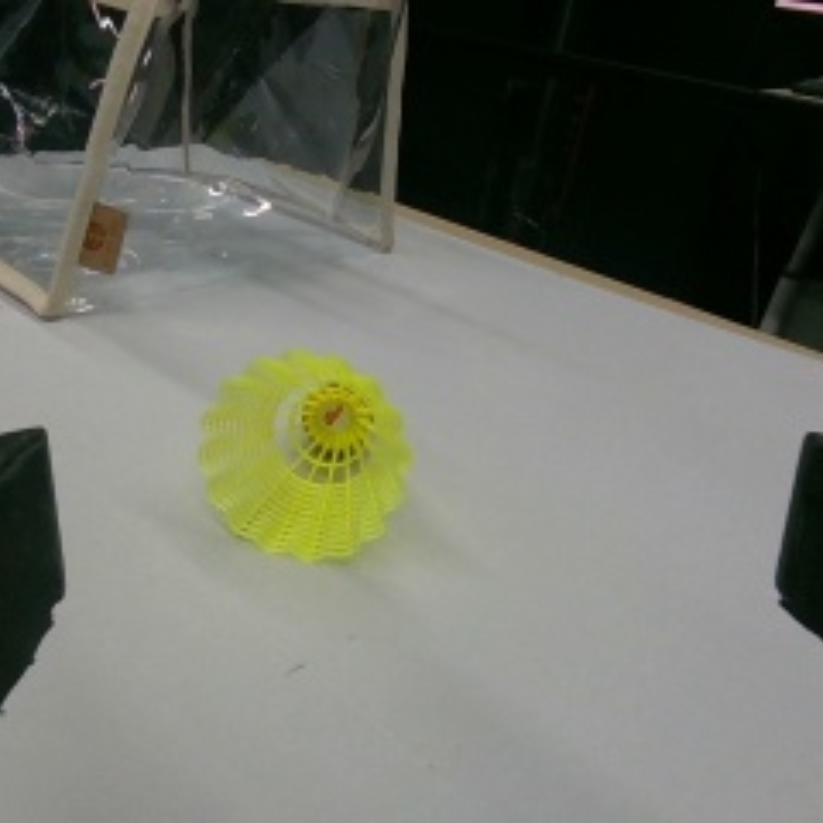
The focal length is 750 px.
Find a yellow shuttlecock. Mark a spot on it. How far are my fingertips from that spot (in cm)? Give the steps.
Where the fingertips would meet: at (414, 454), depth ≈ 11.2 cm
Yellow shuttlecock: at (303, 450), depth ≈ 26.1 cm
Forward = object depth - fingertip depth = 26.1 - 11.2 = 14.9 cm
Right of the fingertips ≈ -2.7 cm
Down from the fingertips ≈ 0.8 cm
Total distance = sqrt(forward^2 + right^2 + down^2) = sqrt(14.9^2 + (-2.7)^2 + 0.8^2) = 15.2 cm
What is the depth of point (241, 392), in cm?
23.7
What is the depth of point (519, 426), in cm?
32.1
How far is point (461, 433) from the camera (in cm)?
31.2
